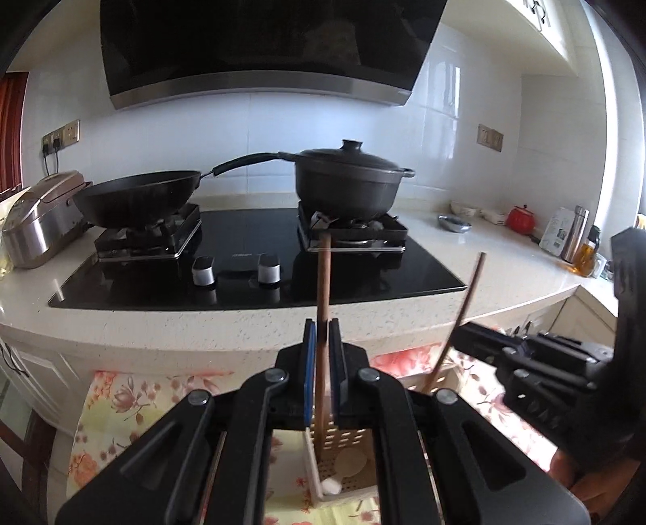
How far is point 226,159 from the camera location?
0.688 meters

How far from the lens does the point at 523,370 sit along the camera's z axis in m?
0.091

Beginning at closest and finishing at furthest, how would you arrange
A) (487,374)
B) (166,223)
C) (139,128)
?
1. (487,374)
2. (166,223)
3. (139,128)

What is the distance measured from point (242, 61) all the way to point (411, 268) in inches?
25.41

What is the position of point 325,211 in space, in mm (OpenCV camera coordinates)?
(7, -106, 474)

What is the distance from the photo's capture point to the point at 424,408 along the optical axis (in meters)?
0.066

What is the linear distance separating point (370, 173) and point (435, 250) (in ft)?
0.886

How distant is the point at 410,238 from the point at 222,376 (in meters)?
0.508

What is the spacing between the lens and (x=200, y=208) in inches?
28.06

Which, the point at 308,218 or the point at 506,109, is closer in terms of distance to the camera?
the point at 308,218

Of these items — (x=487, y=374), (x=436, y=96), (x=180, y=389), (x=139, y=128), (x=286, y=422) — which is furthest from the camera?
(x=436, y=96)

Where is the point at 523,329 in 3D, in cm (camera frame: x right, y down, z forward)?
(55.1, 17.3, 50.2)

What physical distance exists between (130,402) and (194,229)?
40.7 centimetres

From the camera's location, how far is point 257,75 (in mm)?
499

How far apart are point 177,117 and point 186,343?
703mm

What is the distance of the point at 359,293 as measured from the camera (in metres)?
0.380

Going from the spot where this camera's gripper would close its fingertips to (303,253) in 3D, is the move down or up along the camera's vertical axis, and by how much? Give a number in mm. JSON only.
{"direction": "up", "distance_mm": 60}

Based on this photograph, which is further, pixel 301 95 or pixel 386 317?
pixel 301 95

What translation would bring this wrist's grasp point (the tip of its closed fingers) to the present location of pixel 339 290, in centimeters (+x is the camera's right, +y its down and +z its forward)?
(2.7, 0.2, 25.2)

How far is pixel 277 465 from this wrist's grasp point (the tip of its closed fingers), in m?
0.224

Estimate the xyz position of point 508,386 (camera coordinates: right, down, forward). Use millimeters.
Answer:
(97, 63, 92)

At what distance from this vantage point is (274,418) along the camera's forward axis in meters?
0.064

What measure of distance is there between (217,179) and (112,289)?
0.510m

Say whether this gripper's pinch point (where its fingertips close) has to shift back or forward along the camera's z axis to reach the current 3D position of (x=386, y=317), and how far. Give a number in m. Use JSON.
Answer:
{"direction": "forward", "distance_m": 0.204}

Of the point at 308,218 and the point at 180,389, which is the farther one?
the point at 308,218

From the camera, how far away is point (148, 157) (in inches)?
24.03

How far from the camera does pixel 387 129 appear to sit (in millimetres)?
740
